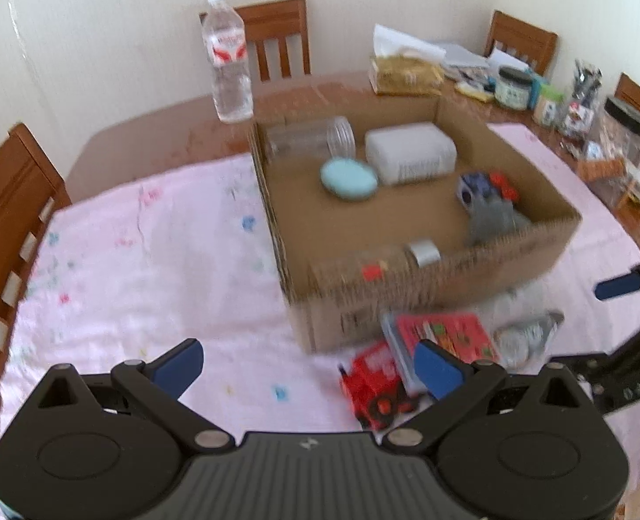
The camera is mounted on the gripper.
From the lens, the spot at pixel <125, 81> is about 979 millimetres away.
When the spot at pixel <266, 291> and the spot at pixel <335, 186> are compared by camera distance, the farther is the spot at pixel <335, 186>.
Depth-wise, the spot at pixel <202, 194> exceeds the spot at pixel <452, 253> by 84 millimetres.
Straight-line distance, the spot at pixel <156, 31> to the spot at pixel <123, 94>: 292 millimetres.
The depth of the spot at pixel <123, 94> is 1014 millimetres.
The distance between the lens and the spot at pixel <156, 31> is 883 millimetres.
